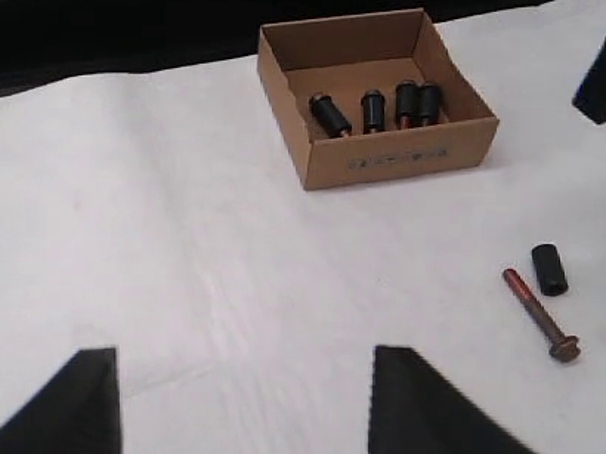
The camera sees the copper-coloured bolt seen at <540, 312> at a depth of 52.0 cm.
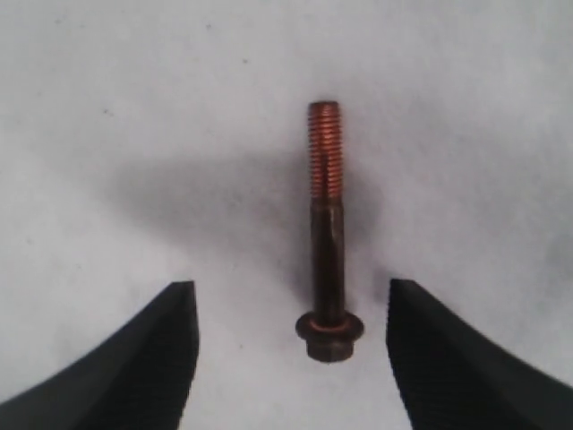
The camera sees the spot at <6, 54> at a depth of 15.7 cm.
